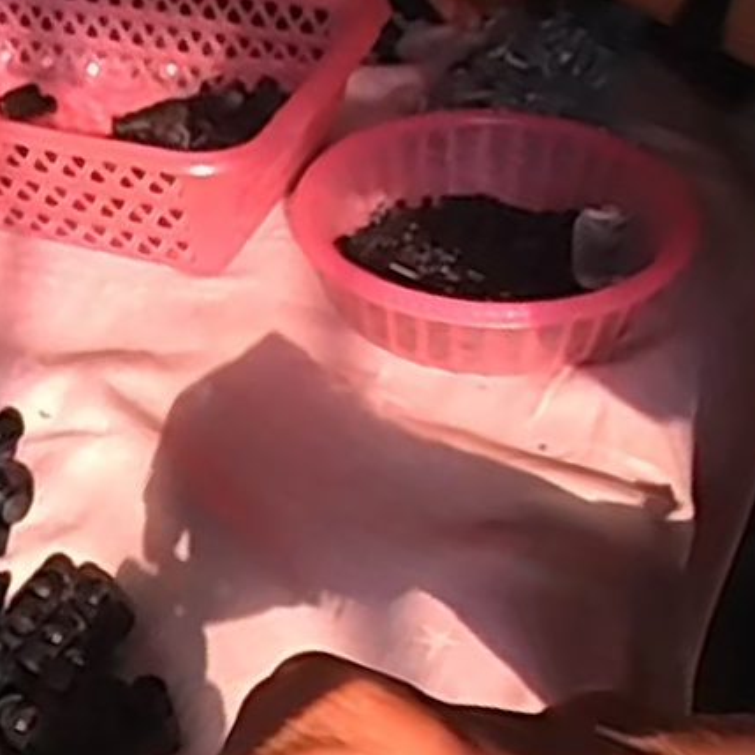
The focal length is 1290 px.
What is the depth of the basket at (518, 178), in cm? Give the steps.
Opposite edges: (292, 237), (698, 237)
True size ≈ 18.1 cm
Size in the image = 698 - 292 = 406 px
Distance = focal length * true size / size in the image = 1290 * 18.1 / 406 = 57.5 cm
